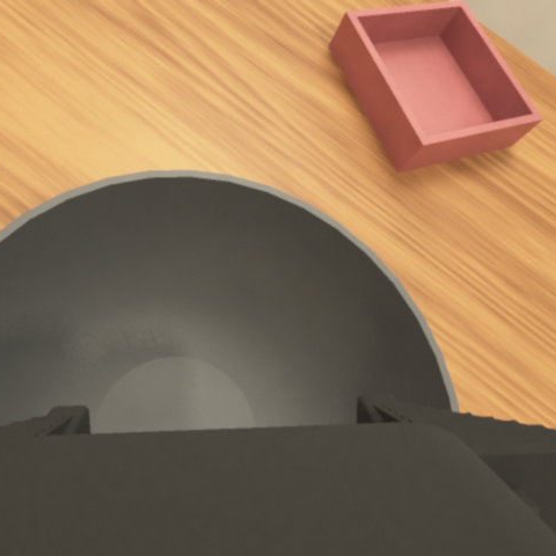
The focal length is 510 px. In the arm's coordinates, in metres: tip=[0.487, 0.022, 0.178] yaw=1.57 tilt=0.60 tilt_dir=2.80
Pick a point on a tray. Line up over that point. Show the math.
Tray: pixel (432, 82)
Going straight down, the gripper lands at: (178, 452)
Gap right in the picture ≈ 0.168 m
Gap up in the picture ≈ 0.230 m
Picture right, in the arm's axes = (cos(yaw), sin(yaw)) = (cos(1.57), sin(1.57)) = (0.001, 1.000)
Picture up, in the arm's axes = (-sin(yaw), cos(yaw)) = (-1.000, 0.001)
Move = gap right × picture right + gap up × picture up = 0.168 × (0.001, 1.000) + 0.230 × (-1.000, 0.001) = (-0.230, 0.168) m
Goal = tip + move = (0.487, 0.022) + (-0.230, 0.168) = (0.257, 0.190) m
Length of the move = √((-0.230)² + 0.168²) = 0.285 m
Already lined up (within 0.02 m)? 0.285 ≥ 0.02, so no
